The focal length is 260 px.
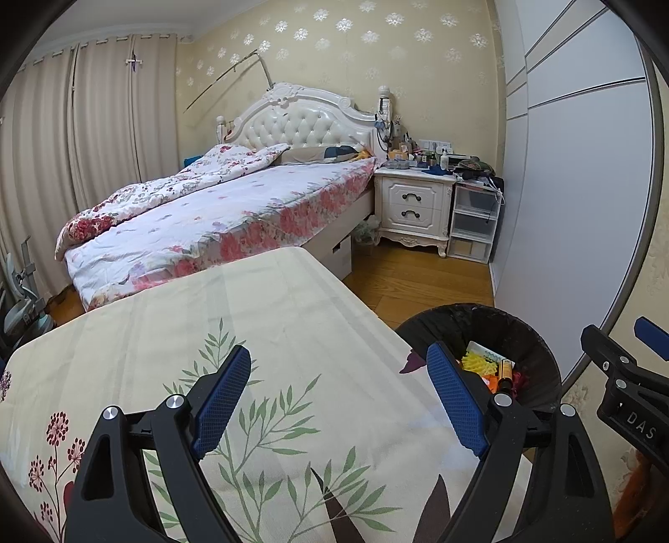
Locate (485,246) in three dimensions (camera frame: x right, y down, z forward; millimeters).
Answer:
(994, -234, 1525)

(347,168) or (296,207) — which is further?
(347,168)

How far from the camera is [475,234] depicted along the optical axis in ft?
5.007

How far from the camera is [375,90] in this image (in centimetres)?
159.3

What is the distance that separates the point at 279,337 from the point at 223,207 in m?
0.713

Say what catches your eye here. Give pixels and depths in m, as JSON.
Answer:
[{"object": "bin", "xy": [540, 359], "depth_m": 0.286}, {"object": "bed", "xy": [218, 209], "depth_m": 0.784}, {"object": "floral tablecloth", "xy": [188, 318], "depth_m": 0.291}]

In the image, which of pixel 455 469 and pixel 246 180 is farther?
pixel 246 180

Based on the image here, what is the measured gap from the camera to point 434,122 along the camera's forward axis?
1566mm

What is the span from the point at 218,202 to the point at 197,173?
4.002 ft

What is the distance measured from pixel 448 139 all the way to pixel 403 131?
0.358 meters

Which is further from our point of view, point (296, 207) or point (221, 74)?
point (221, 74)

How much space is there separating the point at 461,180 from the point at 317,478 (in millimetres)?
1641

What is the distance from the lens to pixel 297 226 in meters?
0.926

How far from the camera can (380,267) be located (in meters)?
1.579

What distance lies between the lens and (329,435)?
0.554ft

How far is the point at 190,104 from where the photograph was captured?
2.133m

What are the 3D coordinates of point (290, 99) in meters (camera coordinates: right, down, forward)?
(-0.423, -1.598, 1.816)

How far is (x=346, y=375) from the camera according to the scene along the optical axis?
0.711ft
